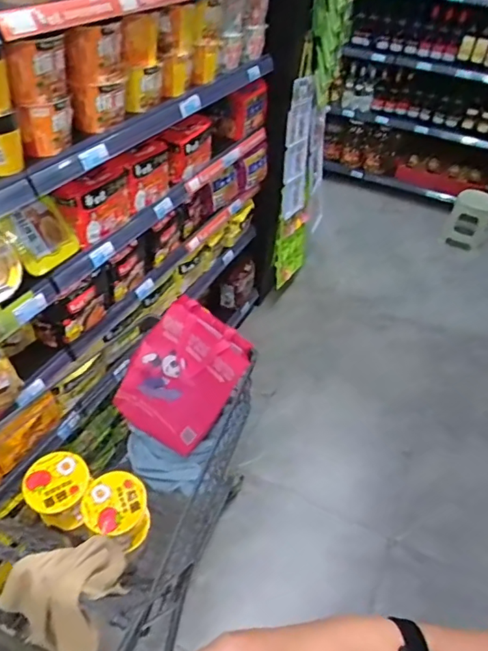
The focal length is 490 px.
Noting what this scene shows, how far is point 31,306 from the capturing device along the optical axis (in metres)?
1.08

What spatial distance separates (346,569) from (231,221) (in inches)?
53.09

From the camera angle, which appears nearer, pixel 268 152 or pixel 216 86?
pixel 216 86

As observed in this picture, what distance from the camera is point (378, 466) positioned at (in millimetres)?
1870

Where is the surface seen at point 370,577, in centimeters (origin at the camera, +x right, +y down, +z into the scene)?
(40.5, 80.4, 156.7)

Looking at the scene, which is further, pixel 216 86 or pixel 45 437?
pixel 216 86

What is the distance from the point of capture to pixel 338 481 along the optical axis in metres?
1.91

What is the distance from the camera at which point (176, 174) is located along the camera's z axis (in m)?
1.50

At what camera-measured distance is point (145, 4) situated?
3.449 ft

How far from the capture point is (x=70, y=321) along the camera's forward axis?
1251 millimetres

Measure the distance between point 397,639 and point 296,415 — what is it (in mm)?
1760

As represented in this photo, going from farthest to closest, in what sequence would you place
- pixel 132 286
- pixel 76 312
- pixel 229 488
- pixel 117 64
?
1. pixel 229 488
2. pixel 132 286
3. pixel 76 312
4. pixel 117 64

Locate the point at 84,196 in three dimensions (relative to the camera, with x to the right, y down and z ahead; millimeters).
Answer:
(-377, -305, 1160)

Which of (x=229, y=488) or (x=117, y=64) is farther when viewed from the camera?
(x=229, y=488)

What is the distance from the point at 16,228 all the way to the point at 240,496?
1.21 meters

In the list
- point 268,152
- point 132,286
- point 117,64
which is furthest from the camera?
point 268,152

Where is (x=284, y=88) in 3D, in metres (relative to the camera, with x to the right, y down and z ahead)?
(0.156, -0.907, 1.880)

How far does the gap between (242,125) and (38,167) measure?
3.172 feet

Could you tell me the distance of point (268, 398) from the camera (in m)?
2.10

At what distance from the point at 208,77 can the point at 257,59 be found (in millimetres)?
326

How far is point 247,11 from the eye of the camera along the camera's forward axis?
4.949 ft

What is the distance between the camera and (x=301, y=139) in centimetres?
211.6

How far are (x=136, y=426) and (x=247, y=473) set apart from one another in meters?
0.70
